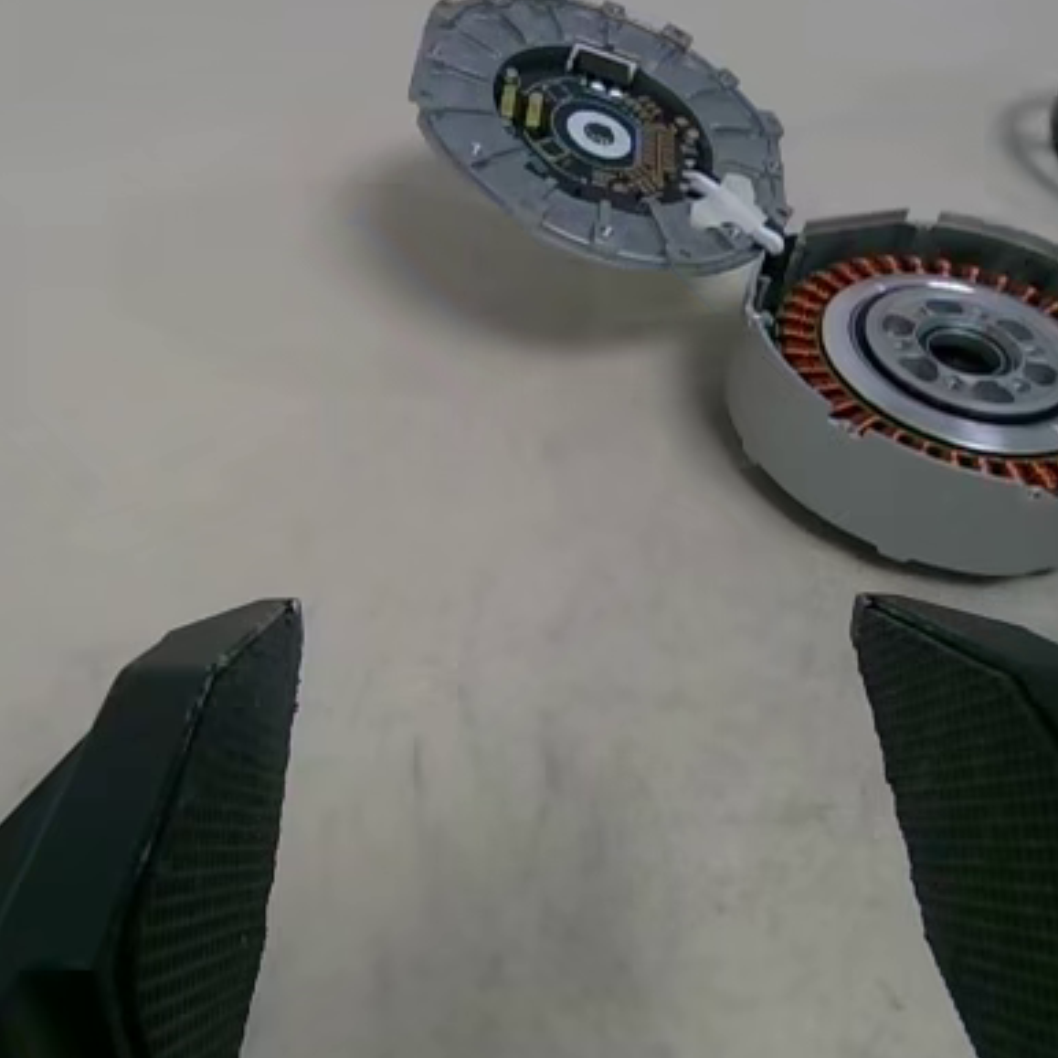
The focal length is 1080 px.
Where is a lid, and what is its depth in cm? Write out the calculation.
Pixel: (626, 146)
Endpoints: (419, 57), (785, 203)
Span in the image = √((785 − 419)² + (203 − 57)²) = 394 px
Actual span ≈ 8.7 cm
Distance from the camera = focal length × actual span ÷ span in the image = 1080 × 8.7 ÷ 394 = 23.8 cm
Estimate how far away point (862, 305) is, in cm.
22.6
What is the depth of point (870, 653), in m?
0.104
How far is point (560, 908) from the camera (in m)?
0.159
